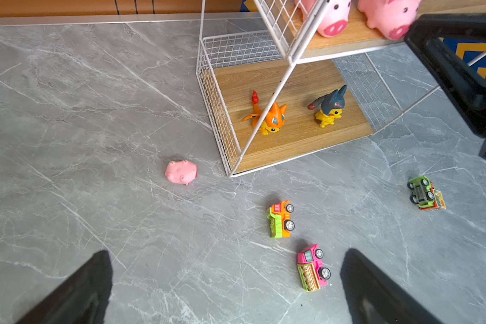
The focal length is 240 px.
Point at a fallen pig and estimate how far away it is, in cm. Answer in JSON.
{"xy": [180, 172], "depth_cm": 33.4}
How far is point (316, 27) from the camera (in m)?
0.141
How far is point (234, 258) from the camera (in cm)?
32.5
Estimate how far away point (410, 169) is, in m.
0.444
